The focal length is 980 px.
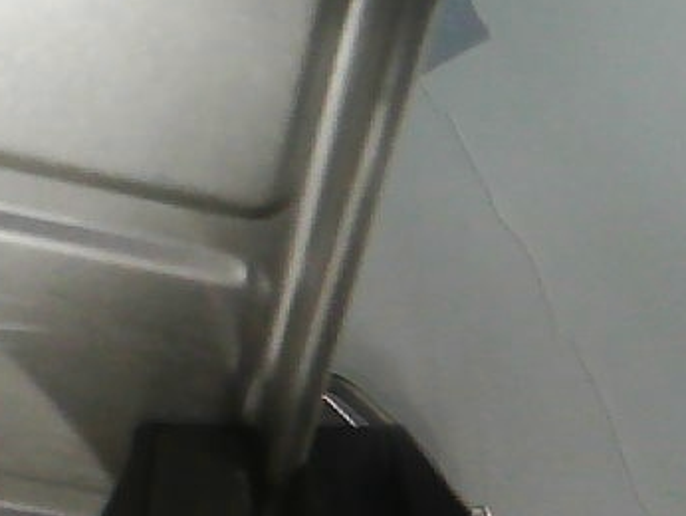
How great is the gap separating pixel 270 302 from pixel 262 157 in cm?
1.7

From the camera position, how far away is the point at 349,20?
4.25 inches

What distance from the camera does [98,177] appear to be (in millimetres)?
113

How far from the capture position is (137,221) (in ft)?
0.375

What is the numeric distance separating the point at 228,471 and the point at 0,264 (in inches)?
1.60

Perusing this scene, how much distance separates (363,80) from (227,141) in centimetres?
1.7

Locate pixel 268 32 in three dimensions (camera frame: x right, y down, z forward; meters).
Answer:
(-0.008, -0.025, 0.109)

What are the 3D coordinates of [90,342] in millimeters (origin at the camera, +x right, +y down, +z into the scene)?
(-31, 10, 117)

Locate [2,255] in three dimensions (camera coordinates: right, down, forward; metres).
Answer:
(-0.041, 0.000, 0.115)

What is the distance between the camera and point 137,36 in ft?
0.355

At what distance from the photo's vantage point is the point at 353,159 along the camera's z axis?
0.361 ft

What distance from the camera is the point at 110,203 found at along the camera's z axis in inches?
4.48

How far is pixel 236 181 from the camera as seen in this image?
114 millimetres

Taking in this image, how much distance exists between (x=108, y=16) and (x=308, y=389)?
4.7 centimetres

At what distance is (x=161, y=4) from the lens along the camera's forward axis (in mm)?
107

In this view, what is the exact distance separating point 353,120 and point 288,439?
0.036m

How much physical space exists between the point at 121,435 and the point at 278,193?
38 millimetres

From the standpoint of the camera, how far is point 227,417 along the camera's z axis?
0.117 meters
